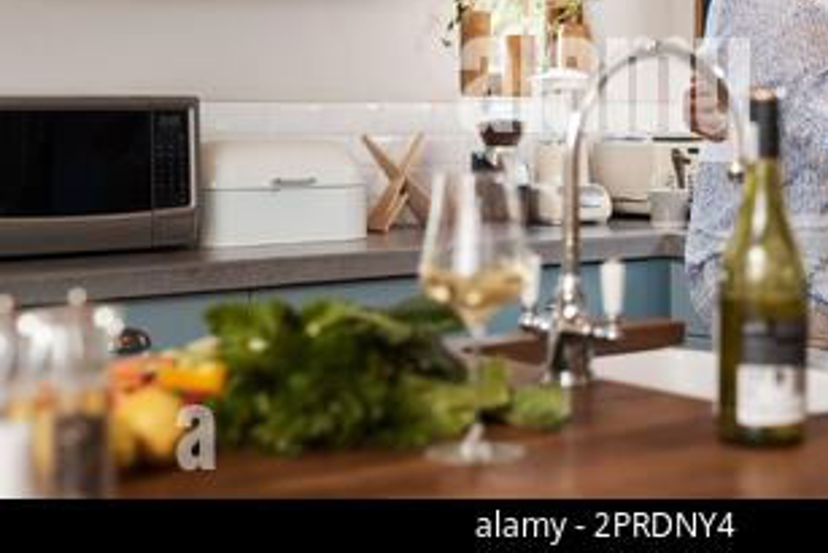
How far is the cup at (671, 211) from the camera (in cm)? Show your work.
Opposite edges: (668, 188), (668, 229)
Real size: about 10.3 cm
Size in the image = 229 - 188 = 41 px
Focal length: about 1630 px
Distance from the camera = focal length * real size / size in the image = 1630 * 10.3 / 41 = 409.5 cm
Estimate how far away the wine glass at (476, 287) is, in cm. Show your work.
Opposite edges: (476, 173), (476, 464)
Real size: about 24.4 cm
Size in the image = 464 - 173 = 291 px
Distance from the camera = focal length * real size / size in the image = 1630 * 24.4 / 291 = 136.7 cm
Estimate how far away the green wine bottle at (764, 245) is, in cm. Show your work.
Opposite edges: (771, 90), (759, 446)
Real size: about 30.4 cm
Size in the image = sqrt((771 - 759)^2 + (446 - 90)^2) = 356 px
Distance from the camera = focal length * real size / size in the image = 1630 * 30.4 / 356 = 139.2 cm
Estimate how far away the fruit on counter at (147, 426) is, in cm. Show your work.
Opposite edges: (148, 385), (148, 462)
Real size: about 6.1 cm
Size in the image = 462 - 385 = 77 px
Distance from the camera = focal length * real size / size in the image = 1630 * 6.1 / 77 = 129.1 cm
